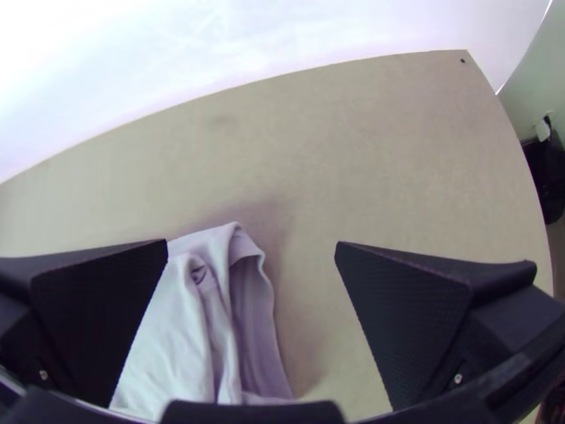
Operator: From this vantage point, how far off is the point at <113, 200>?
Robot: about 0.250 meters
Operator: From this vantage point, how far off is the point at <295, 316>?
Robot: about 0.203 meters
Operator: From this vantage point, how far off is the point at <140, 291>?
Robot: about 0.081 meters
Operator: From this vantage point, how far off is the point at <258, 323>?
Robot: about 0.202 meters
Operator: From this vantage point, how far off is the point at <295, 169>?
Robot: about 0.229 meters
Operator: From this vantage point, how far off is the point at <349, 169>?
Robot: about 0.223 meters
